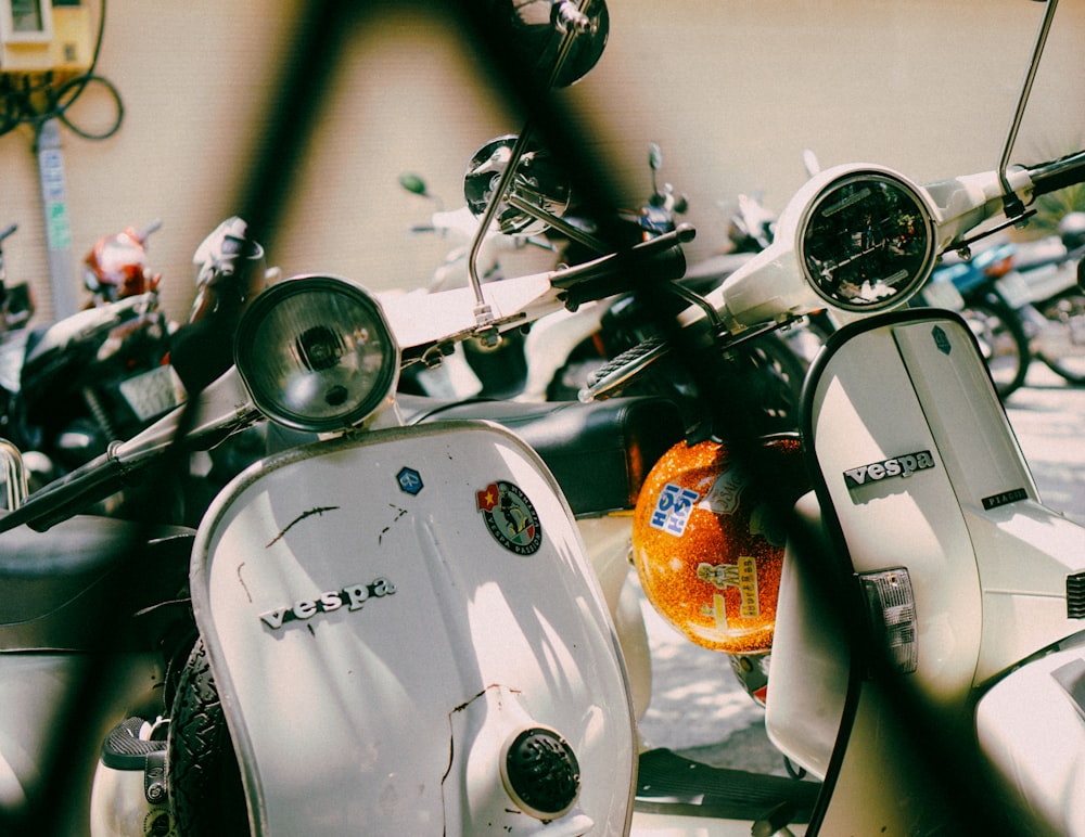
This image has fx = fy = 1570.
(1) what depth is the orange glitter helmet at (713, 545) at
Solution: 1.83 m
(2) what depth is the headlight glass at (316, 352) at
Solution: 1.54 m
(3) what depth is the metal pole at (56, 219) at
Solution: 5.00 m
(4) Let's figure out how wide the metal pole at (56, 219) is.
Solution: 0.07 m
